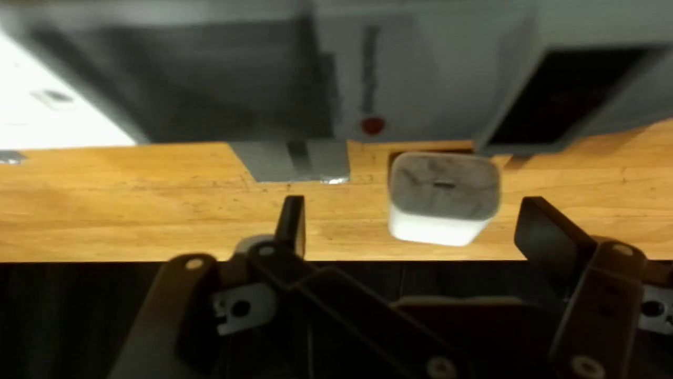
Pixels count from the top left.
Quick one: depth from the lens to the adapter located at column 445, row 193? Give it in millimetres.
151 mm.

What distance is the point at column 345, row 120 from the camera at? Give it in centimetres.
8.4 cm.

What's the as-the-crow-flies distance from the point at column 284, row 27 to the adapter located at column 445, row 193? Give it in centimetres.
10.7 cm.

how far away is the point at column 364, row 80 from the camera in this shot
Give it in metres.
0.071 m.

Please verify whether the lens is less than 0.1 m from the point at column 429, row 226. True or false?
False.

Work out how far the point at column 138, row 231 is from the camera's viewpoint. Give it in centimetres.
29.7 cm.

